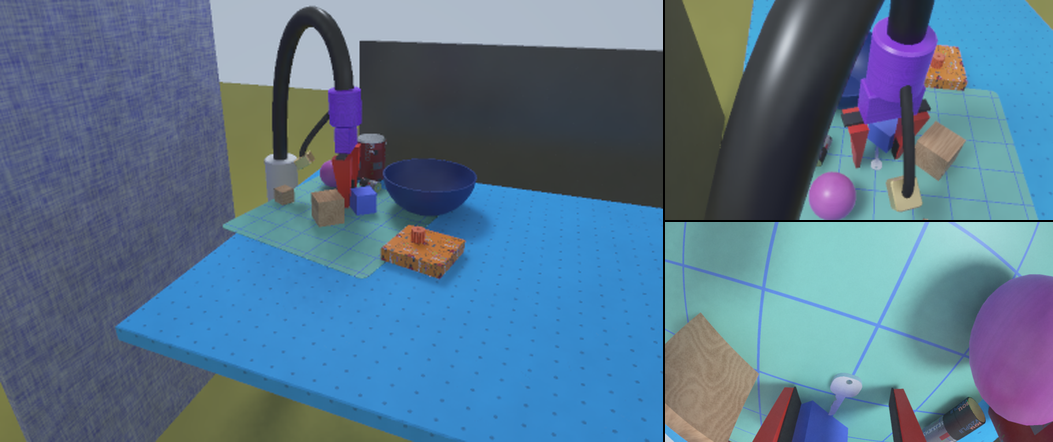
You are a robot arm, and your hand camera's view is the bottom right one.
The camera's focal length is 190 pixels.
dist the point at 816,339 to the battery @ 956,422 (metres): 0.114
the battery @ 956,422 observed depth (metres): 0.115
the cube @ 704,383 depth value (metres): 0.073
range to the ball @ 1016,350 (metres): 0.044
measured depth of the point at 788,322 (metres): 0.091
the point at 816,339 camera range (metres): 0.096
